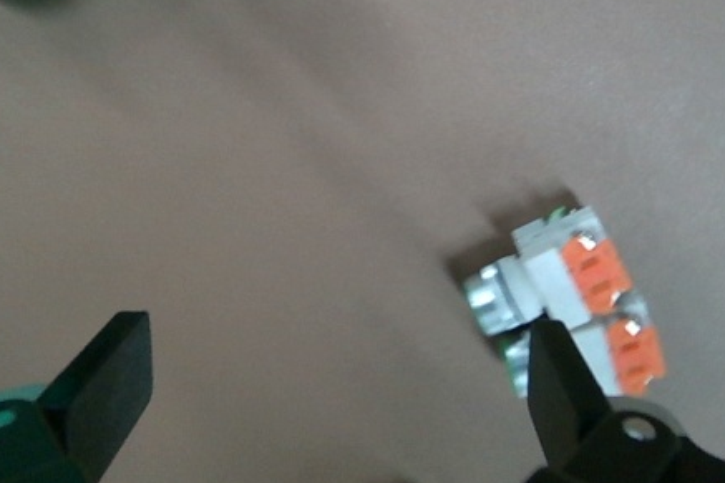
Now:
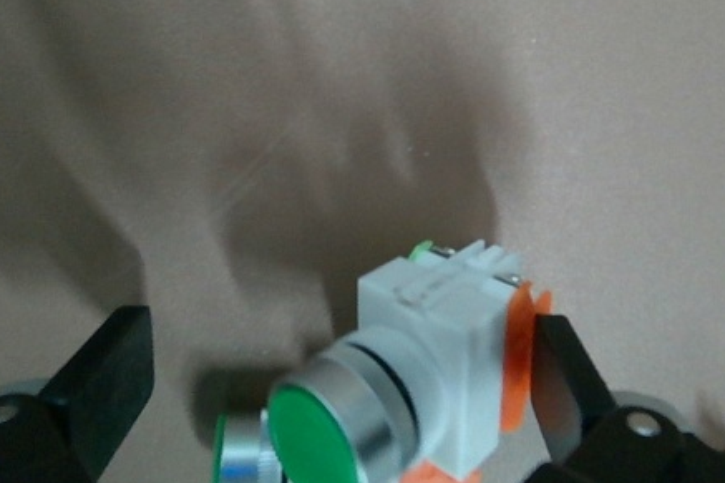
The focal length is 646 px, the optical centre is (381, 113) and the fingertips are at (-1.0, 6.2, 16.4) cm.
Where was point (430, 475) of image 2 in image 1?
[626, 334]
